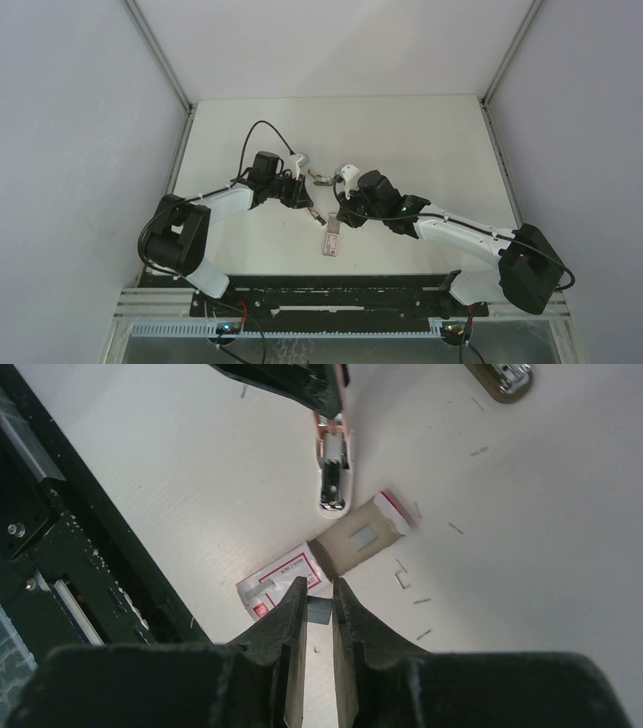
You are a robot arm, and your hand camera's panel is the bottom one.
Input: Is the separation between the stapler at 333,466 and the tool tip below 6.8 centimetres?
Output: no
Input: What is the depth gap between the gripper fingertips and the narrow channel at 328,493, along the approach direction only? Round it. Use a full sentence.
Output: Looking down the gripper's axis, the fingertips are behind the narrow channel at 328,493 by 0.10 metres.
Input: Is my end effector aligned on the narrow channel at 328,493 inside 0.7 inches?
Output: no
